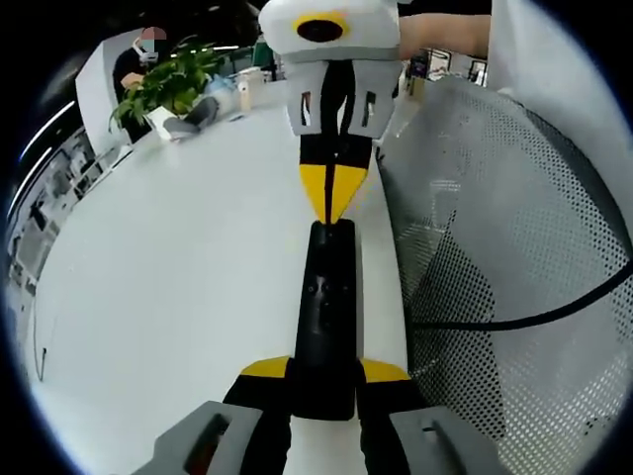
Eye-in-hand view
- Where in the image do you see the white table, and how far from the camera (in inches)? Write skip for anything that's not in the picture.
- 168,287, 6.1 inches
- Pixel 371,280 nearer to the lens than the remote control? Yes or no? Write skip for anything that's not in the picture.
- No.
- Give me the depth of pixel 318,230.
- ~5.9 inches.
